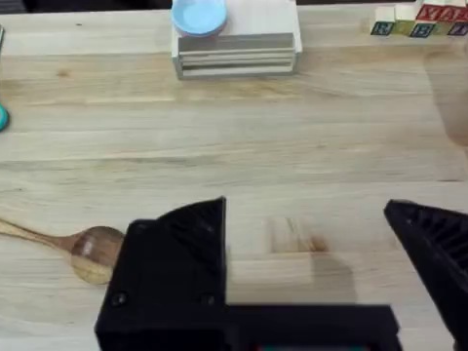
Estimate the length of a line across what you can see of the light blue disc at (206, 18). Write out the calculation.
True span: about 7.8 cm
Edges: (172, 18), (226, 18)
Span in pixels = 226 - 172 = 54 px
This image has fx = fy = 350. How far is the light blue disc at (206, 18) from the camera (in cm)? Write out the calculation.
Depth = focal length * true span / span in pixels = 350 * 7.8 / 54 = 50.6 cm
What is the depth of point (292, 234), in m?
0.460
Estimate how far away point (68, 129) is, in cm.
52.0
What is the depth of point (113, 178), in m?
0.492
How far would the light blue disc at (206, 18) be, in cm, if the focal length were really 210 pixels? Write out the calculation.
Depth = focal length * true span / span in pixels = 210 * 7.8 / 54 = 30.3 cm
